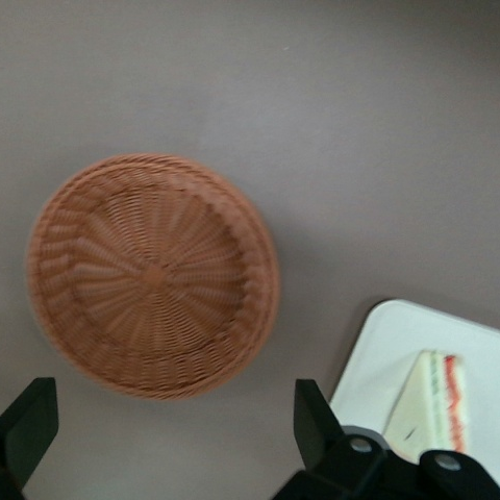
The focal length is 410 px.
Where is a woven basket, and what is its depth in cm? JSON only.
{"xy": [154, 268], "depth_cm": 50.1}
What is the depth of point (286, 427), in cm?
54.7
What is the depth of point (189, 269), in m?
0.497
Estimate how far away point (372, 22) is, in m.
0.432
